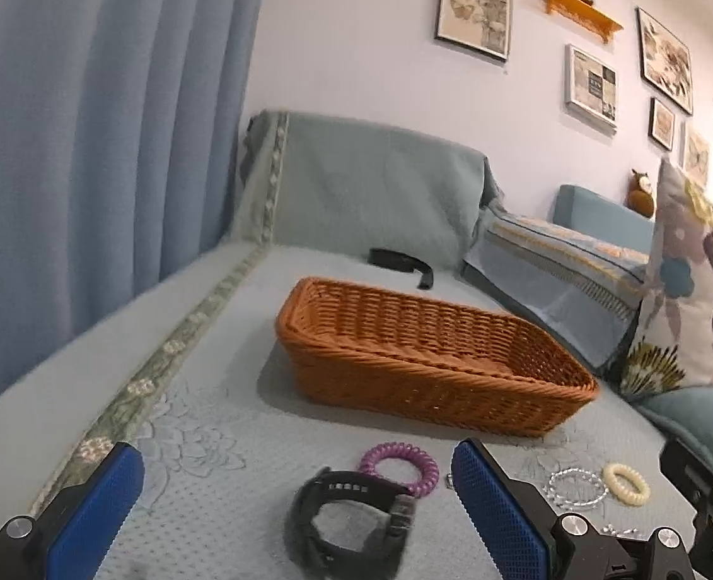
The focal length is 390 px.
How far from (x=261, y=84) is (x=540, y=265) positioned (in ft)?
3.570

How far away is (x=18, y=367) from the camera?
0.336 metres

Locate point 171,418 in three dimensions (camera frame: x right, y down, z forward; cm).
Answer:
(-13.5, 9.3, 25.0)

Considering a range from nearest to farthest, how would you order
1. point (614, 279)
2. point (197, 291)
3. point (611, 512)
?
point (611, 512) → point (197, 291) → point (614, 279)

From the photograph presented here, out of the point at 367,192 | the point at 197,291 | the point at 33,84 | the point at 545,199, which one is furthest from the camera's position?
the point at 545,199

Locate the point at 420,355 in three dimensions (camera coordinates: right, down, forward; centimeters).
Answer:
(7.2, 7.0, 42.3)

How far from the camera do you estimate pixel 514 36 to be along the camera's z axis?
1259 millimetres

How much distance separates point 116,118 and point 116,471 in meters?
0.588

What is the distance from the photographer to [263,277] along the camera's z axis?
0.707 metres

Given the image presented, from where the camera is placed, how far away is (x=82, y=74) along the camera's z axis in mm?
343

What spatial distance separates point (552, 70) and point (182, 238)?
1.573 m

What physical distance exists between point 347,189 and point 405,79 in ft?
1.728

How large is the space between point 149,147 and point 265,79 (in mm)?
795

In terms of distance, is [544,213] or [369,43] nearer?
[369,43]

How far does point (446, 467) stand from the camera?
25.4 cm

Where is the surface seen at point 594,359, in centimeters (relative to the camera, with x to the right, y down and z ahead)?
(42.0, 10.4, 57.6)

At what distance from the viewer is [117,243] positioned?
54.0cm

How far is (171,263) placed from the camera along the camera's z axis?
81.1 centimetres

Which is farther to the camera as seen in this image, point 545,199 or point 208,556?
point 545,199

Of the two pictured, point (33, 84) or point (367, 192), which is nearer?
point (33, 84)

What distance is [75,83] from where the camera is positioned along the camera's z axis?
0.335 meters

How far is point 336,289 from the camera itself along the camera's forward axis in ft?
1.438

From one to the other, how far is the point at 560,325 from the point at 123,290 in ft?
2.648
